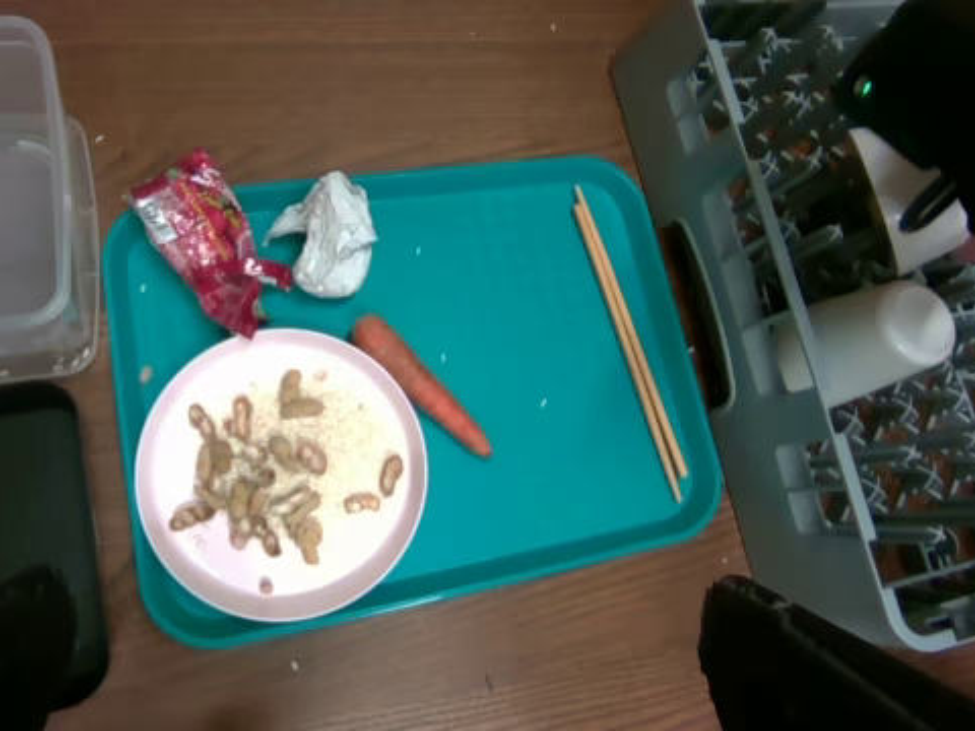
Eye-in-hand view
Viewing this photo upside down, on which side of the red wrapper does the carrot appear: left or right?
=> Left
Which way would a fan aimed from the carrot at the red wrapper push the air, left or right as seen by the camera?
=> Left
